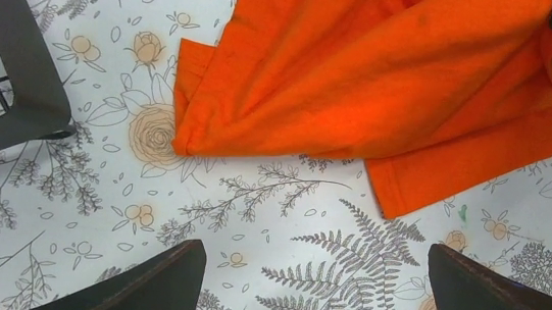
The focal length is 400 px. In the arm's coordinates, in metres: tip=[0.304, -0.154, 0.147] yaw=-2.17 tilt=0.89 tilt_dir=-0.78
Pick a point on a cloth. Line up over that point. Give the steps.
Cloth: at (418, 64)
Going straight down, the gripper lands at: (276, 228)
Offset right in the picture ≈ 0.082 m
Offset up in the picture ≈ 0.105 m
Picture right, in the arm's axes = (cos(yaw), sin(yaw)) = (cos(-2.17), sin(-2.17)) = (-0.564, -0.826)
Picture up, in the arm's axes = (-sin(yaw), cos(yaw)) = (0.826, -0.564)
Move = offset right · picture right + offset up · picture up = 0.082 · (-0.564, -0.826) + 0.105 · (0.826, -0.564) = (0.040, -0.127) m
Goal = tip + move = (0.304, -0.154) + (0.040, -0.127) = (0.344, -0.281) m
Distance to move = √(0.040² + (-0.127)²) = 0.133 m
Lined up before moving (within 0.02 m)? 0.133 ≥ 0.02, so no
